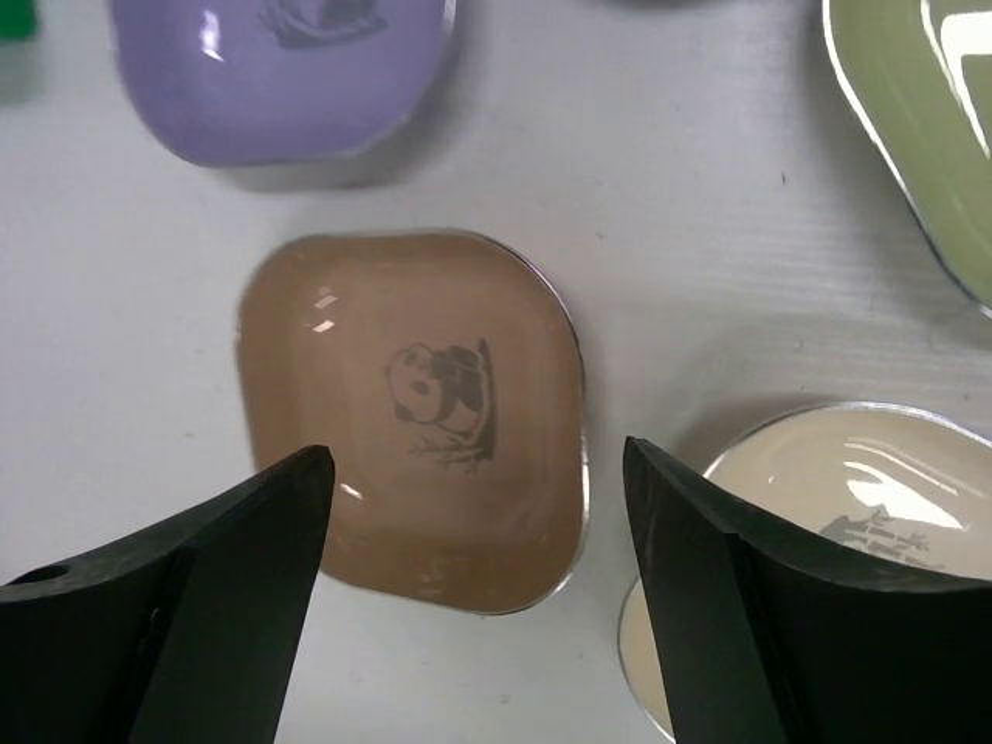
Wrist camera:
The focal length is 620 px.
the lavender plate at [236, 81] offset left or right of the jaws:
left: 102 millimetres
the pale green dish at [910, 61] offset left or right of the jaws:
right: 116 millimetres
the lavender plate at [236, 81] forward offset from the fingertips along the gripper's pointing direction:
172 millimetres
the pale green dish at [910, 61] ahead of fingertips along the approach axis:
88 millimetres
